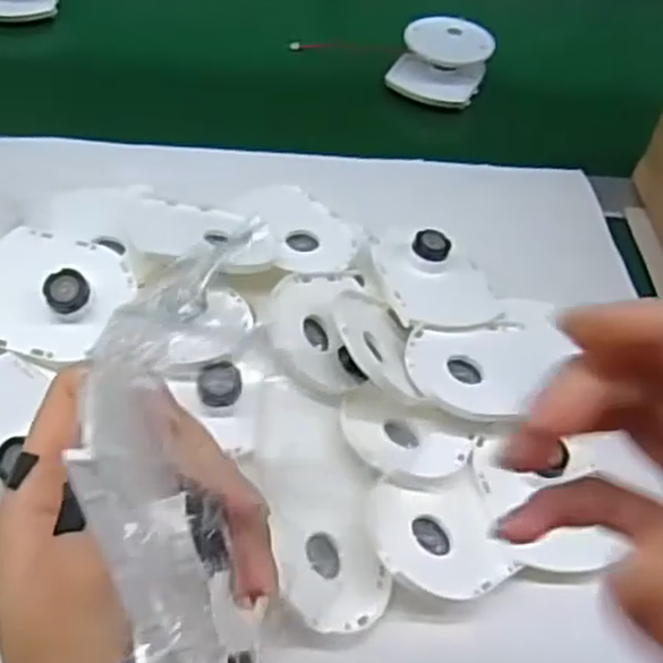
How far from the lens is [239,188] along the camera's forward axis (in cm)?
44.3

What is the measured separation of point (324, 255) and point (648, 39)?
25.51 inches

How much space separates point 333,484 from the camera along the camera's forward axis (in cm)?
35.0

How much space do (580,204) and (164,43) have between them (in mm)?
425

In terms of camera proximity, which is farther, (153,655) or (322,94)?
(322,94)

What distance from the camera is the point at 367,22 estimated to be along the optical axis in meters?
0.878

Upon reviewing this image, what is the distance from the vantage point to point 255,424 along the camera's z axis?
1.154 feet

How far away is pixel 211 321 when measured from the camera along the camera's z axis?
1.219 ft

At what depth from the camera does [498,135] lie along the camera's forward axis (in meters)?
0.945

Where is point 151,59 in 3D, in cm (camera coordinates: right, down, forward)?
(-16.9, -25.5, 73.0)

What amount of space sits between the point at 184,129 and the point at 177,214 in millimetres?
384

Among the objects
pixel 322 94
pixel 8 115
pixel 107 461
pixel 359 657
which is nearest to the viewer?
pixel 107 461

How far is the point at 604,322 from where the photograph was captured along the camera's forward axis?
171 millimetres

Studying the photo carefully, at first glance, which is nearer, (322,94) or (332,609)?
(332,609)

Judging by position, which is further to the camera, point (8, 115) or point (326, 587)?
point (8, 115)

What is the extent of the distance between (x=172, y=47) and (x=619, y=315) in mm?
656

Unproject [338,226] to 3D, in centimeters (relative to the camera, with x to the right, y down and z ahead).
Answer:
(0.3, -5.8, 44.0)

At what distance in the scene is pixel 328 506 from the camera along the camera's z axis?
34.4 centimetres

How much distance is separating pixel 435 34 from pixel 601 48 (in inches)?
15.44

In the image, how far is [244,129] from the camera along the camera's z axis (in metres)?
0.777

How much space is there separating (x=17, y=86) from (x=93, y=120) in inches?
2.94

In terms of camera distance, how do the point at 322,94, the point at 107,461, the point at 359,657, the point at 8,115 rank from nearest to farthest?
the point at 107,461
the point at 359,657
the point at 8,115
the point at 322,94

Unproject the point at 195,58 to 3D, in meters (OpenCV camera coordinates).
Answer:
(-0.130, -0.260, 0.744)
